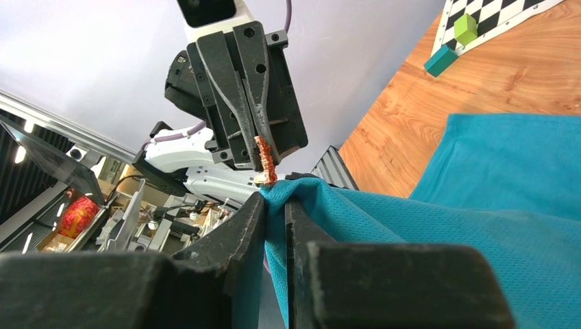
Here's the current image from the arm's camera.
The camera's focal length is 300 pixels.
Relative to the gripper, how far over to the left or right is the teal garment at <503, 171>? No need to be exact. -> right 26 centimetres
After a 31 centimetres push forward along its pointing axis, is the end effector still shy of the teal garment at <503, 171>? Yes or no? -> no
